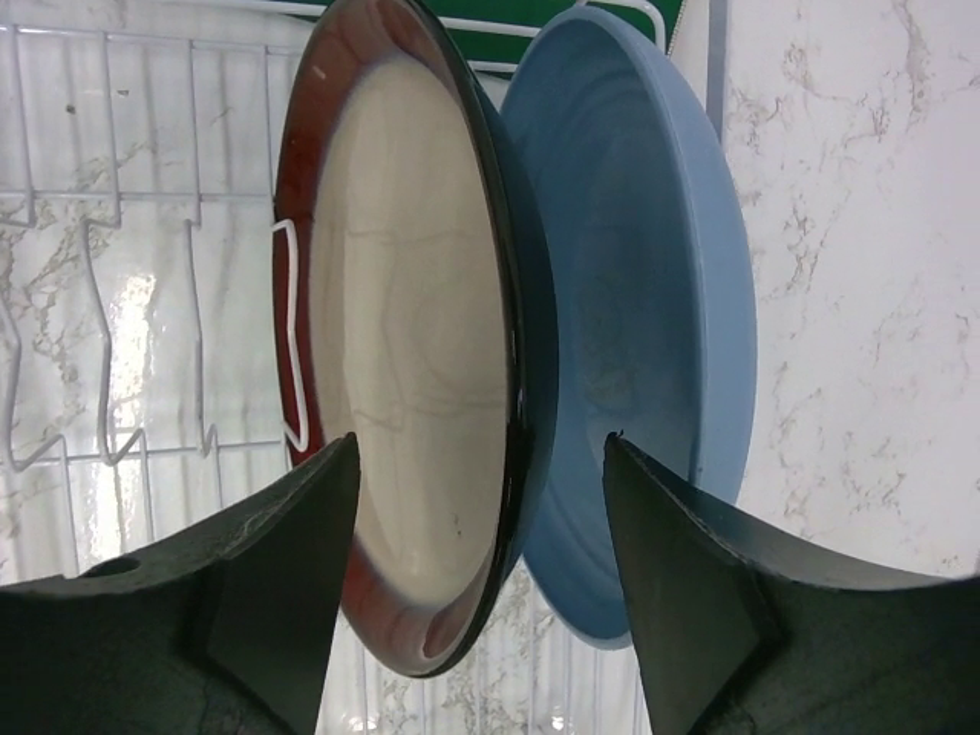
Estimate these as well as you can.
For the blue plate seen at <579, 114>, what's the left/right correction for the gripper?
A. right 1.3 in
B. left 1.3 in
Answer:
A
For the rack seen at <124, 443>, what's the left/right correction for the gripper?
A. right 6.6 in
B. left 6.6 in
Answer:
B
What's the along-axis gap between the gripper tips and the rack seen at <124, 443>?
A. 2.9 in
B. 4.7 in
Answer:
A
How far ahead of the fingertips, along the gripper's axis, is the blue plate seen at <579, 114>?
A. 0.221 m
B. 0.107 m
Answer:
B
